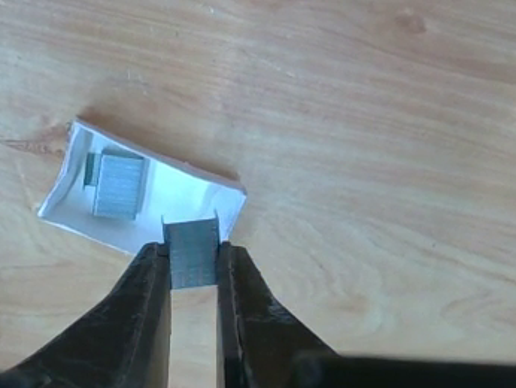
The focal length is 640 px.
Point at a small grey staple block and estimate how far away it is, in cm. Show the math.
Location: (190, 236)
Opposite edges: (190, 222), (198, 285)
Apparent size = √((198 − 190)² + (285 − 222)²) = 64 px
Physical size ≈ 1.5 cm
Depth = focal length × physical size / apparent size = 640 × 1.5 / 64 = 15.0 cm
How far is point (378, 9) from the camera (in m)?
0.186
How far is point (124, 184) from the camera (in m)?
0.189
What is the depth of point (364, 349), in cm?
21.5
